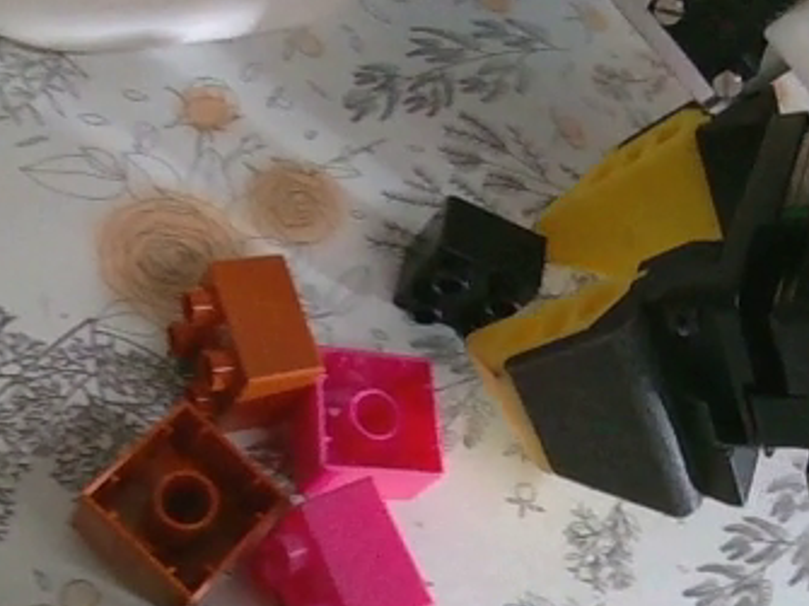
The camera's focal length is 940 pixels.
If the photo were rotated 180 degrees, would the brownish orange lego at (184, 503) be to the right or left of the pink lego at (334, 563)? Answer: right
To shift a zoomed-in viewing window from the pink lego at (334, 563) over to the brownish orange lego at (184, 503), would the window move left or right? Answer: left
